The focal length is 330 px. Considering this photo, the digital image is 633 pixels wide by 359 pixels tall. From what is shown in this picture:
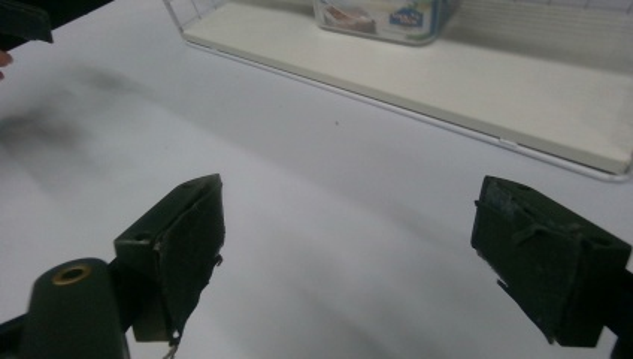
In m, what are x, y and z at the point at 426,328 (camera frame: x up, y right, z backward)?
(-0.068, 0.050, -0.147)

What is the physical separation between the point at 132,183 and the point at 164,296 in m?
0.202

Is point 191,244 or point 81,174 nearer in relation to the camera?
point 191,244

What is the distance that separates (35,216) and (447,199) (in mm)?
281

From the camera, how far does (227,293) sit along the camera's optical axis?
17.2cm

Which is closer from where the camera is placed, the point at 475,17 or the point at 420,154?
the point at 420,154

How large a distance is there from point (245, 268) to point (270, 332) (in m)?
0.038

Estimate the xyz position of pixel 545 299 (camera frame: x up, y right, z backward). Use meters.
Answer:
(-0.026, 0.050, -0.069)

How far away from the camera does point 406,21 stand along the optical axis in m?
0.246

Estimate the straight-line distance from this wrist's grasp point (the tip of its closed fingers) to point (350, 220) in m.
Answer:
0.078

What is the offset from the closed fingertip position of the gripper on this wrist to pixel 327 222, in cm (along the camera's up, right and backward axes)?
(-1.9, -0.2, -7.8)

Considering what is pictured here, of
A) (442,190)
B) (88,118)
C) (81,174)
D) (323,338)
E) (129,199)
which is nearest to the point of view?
(323,338)

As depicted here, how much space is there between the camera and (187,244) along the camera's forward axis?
0.238 ft

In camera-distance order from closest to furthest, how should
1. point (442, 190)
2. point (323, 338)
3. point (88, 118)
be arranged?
point (323, 338)
point (442, 190)
point (88, 118)

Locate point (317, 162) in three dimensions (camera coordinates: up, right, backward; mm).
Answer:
(11, 1, -220)

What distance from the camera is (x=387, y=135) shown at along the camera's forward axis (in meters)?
0.226

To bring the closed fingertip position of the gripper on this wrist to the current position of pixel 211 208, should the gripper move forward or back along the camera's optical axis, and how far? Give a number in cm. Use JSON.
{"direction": "back", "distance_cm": 2.9}

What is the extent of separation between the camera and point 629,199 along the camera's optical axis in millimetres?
168

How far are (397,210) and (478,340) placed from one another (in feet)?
0.243

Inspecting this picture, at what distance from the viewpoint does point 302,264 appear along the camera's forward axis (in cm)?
17.6

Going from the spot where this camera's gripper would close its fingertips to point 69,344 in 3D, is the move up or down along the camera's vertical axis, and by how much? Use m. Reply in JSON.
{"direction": "down", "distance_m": 0.017}

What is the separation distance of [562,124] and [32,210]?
0.360m

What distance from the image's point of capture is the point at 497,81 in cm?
22.2

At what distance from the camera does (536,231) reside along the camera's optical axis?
7.1 cm

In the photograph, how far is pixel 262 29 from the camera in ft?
1.071

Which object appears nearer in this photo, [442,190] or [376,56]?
[442,190]

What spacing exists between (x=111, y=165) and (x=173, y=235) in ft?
0.749
